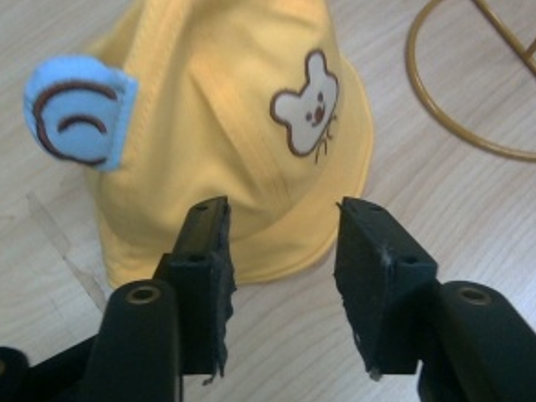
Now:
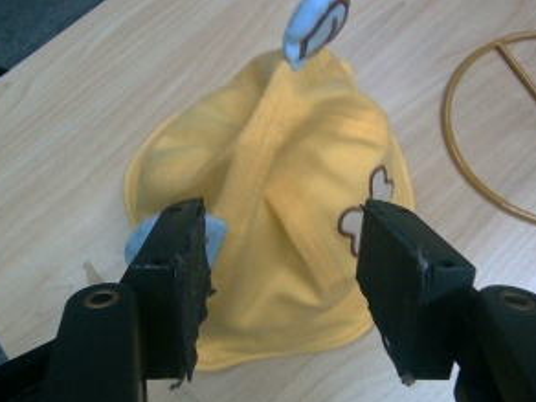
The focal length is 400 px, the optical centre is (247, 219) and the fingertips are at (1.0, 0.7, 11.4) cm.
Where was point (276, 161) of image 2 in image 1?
[196, 25]
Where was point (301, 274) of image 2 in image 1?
[234, 168]
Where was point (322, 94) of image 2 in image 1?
out of view
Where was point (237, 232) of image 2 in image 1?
[148, 93]
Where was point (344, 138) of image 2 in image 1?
[276, 15]
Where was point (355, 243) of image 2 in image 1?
[292, 135]
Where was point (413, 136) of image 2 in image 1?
[376, 72]
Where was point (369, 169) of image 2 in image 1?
[304, 50]
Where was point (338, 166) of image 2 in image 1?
[269, 43]
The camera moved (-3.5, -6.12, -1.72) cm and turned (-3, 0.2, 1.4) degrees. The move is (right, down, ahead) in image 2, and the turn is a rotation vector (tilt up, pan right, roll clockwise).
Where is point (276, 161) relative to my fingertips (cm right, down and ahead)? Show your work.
Same point in image 1: (196, 25)
Lens distortion: small
Corrected for the turn = (196, 25) rotated by (3, -0.2, -1.4) degrees = (188, 0)
Parallax in y = 0 − 161 = -161 px
Pixels from centre = 0 − 219 = -219 px
Depth = (focal length × move down − pixels from centre × move ahead) / parallax = (400 × (-6.12) − (-219) × (-1.72)) / (-161) = (-2448 − 376.68) / (-161) = -2824.68 / (-161) = 17.5 cm
Right of the camera = (x − centre x) × depth / focal length = (276 − 247) × 17.5 / 400 = 1.3 cm
Down from the camera = (y − centre y) × depth / focal length = (161 − 219) × 17.5 / 400 = -2.5 cm
From the fingertips = (right, down, depth) − fingertips = (1.3, -2.5, 17.5) − (1.0, 0.7, 11.4) = (0.3, -3.2, 6.1) cm
Would closing now pinch that exact spot? no
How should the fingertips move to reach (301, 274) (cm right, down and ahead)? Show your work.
Same point in image 1: (234, 168)
Lens distortion: small
Corrected for the turn = (234, 168) rotated by (3, -0.2, -1.4) degrees = (231, 147)
Parallax in y = 147 − 274 = -127 px
Pixels from centre = 147 − 219 = -72 px
Depth = (focal length × move down − pixels from centre × move ahead) / parallax = (400 × (-6.12) − (-72) × (-1.72)) / (-127) = (-2448 − 123.84) / (-127) = -2571.84 / (-127) = 20.3 cm
Right of the camera = (x − centre x) × depth / focal length = (301 − 247) × 20.3 / 400 = 2.7 cm
Down from the camera = (y − centre y) × depth / focal length = (274 − 219) × 20.3 / 400 = 2.8 cm
From the fingertips = (right, down, depth) − fingertips = (2.7, 2.8, 20.3) − (1.0, 0.7, 11.4) = (1.7, 2.1, 8.9) cm
Would closing now pinch that exact spot? no
